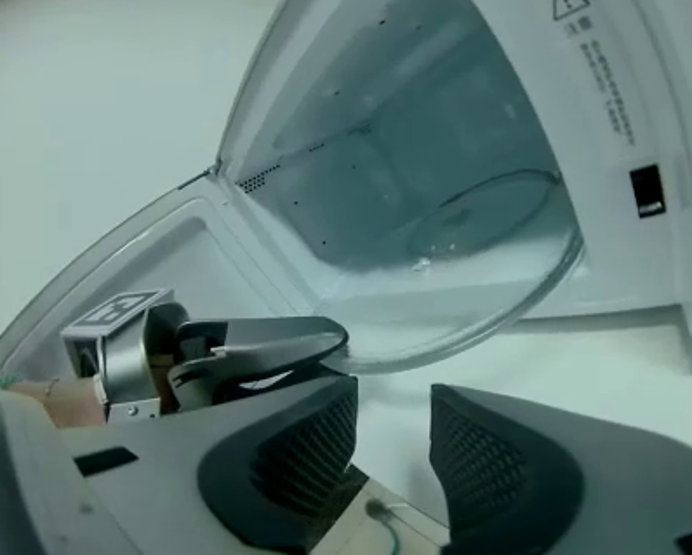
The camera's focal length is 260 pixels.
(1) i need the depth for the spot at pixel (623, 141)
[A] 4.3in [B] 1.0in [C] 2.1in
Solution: C
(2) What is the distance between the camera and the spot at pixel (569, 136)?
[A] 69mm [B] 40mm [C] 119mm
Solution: A
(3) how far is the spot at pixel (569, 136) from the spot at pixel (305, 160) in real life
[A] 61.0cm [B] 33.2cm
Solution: B
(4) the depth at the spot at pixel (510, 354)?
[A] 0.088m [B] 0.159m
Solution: B
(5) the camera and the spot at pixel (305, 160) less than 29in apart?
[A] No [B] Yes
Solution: B
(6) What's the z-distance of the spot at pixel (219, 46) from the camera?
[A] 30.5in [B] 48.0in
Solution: A
